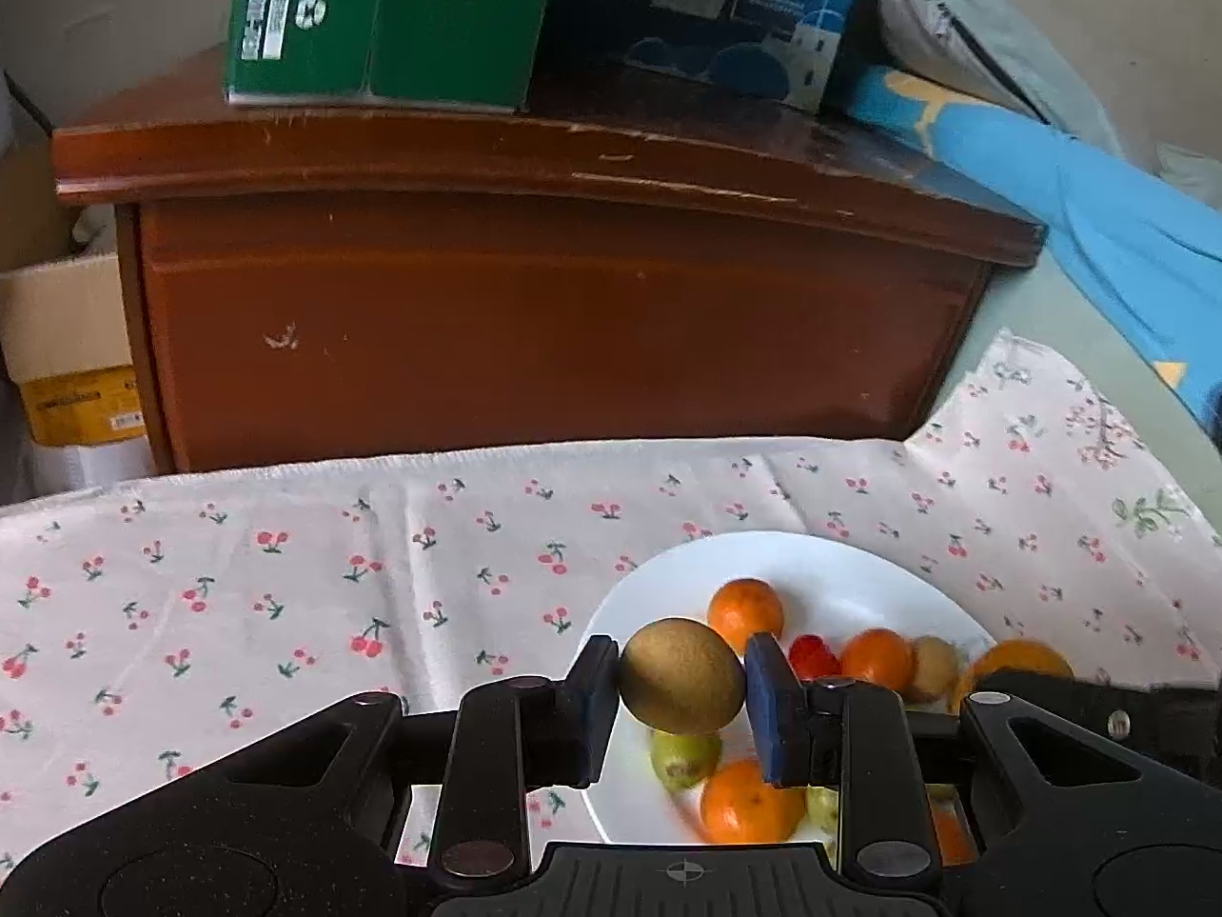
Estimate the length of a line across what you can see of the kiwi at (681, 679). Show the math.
Physical span ~ 2.5 cm
Opposite edges: (681, 618), (681, 734)
Span in the image = 734 - 618 = 116 px
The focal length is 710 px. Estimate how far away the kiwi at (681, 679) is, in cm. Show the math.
Depth = focal length * physical span / span in the image = 710 * 2.5 / 116 = 15.3 cm
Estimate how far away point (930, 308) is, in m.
0.389
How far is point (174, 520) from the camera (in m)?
0.248
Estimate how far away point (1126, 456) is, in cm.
32.6
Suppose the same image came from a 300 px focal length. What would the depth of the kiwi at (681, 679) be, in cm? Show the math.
Depth = focal length * physical span / span in the image = 300 * 2.5 / 116 = 6.5 cm
